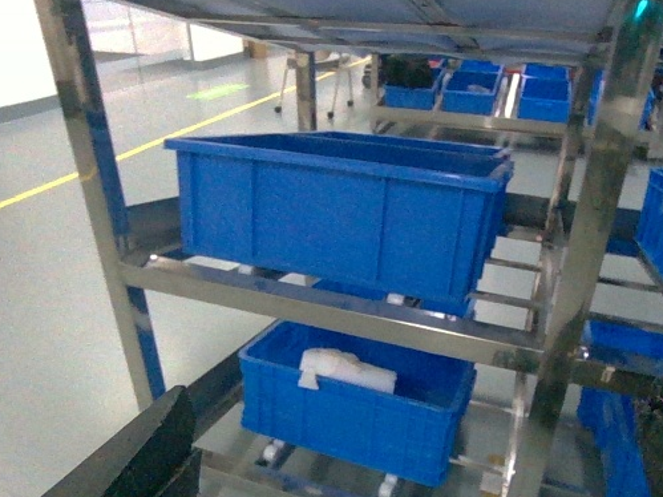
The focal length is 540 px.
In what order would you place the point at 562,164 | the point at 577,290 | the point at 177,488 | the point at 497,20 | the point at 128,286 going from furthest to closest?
the point at 562,164 > the point at 128,286 > the point at 497,20 > the point at 577,290 > the point at 177,488

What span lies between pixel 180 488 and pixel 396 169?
61.6cm

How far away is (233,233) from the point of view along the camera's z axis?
0.808 meters

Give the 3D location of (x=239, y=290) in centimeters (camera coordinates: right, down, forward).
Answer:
(-12.7, 6.0, 76.3)

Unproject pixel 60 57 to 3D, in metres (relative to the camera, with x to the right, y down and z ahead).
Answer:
(-0.343, -0.242, 0.730)

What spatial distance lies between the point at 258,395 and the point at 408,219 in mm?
520

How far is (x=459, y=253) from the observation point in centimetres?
68.0

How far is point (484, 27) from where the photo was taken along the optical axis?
744 mm

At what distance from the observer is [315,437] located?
0.994 meters

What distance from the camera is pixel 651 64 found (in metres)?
0.458

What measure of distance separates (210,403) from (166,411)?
1173 mm

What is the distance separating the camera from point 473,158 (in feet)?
3.188

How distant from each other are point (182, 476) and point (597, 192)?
52.3cm

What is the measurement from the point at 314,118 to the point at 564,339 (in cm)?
101.3

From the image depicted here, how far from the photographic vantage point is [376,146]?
1.035m

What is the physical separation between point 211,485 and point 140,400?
42.5 centimetres

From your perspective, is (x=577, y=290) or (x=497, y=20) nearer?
(x=577, y=290)

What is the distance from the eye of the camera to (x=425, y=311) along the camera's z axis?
699 millimetres

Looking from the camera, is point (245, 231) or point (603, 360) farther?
point (245, 231)

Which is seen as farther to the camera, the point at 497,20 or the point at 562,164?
the point at 562,164

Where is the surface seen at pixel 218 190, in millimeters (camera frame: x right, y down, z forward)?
(-161, -82, 798)

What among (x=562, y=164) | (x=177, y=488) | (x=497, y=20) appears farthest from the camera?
(x=562, y=164)

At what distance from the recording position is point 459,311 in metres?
1.142
